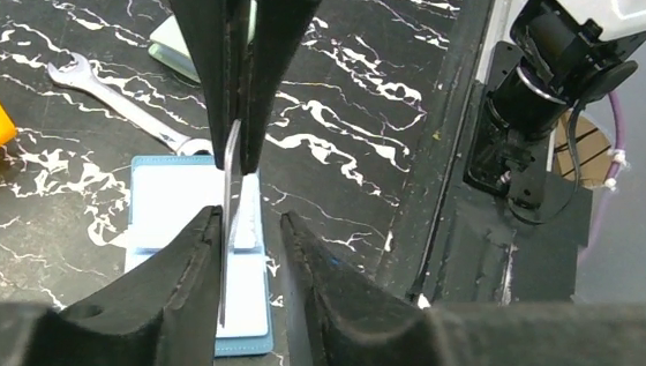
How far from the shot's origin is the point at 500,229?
0.45 metres

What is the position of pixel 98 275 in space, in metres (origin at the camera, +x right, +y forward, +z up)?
(-0.163, 0.347, -0.067)

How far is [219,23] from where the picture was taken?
11.4cm

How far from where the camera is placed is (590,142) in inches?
20.94

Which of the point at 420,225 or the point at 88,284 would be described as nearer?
the point at 88,284

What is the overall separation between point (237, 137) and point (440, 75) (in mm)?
423

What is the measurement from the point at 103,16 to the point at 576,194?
1.591 feet

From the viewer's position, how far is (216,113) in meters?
0.14

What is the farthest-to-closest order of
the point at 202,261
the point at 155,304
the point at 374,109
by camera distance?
the point at 374,109, the point at 202,261, the point at 155,304

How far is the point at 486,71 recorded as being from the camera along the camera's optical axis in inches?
21.78

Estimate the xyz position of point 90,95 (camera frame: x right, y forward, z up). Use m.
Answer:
(-0.208, 0.421, 0.078)

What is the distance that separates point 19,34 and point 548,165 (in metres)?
0.52

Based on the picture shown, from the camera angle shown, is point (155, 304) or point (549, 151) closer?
point (155, 304)

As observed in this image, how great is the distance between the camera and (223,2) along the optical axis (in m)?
0.11

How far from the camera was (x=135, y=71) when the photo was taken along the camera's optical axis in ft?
1.46

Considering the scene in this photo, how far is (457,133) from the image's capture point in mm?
499

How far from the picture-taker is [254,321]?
0.35 meters

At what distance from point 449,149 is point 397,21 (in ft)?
0.56

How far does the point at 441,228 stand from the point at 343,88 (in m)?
0.16

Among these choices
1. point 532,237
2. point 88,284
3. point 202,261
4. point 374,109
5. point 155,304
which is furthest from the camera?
point 374,109

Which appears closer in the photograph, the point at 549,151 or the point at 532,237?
the point at 532,237

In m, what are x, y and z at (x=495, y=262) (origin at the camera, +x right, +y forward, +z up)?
(0.140, 0.436, -0.065)
